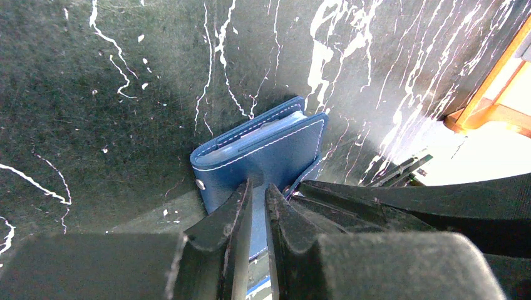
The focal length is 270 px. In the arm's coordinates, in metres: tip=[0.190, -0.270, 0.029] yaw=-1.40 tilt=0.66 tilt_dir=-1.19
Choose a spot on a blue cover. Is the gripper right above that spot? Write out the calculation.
Blue cover: pixel (277, 160)
Spot straight below the gripper: (255, 183)
Gap right in the image ≈ 0.015 m
Gap up in the image ≈ 0.010 m
Image right, in the arm's axes = (cos(yaw), sin(yaw)) = (cos(-1.40), sin(-1.40)) = (0.170, -0.985)
Image up, in the arm's axes = (-sin(yaw), cos(yaw)) = (0.985, 0.170)
Move = gap right × image right + gap up × image up = 0.015 × (0.170, -0.985) + 0.010 × (0.985, 0.170) = (0.012, -0.013) m
Target = tip + move = (0.190, -0.270) + (0.012, -0.013) = (0.202, -0.283) m
Distance to move = √(0.012² + (-0.013)²) = 0.018 m
Lined up (within 0.02 m)? 0.018 < 0.02, so yes
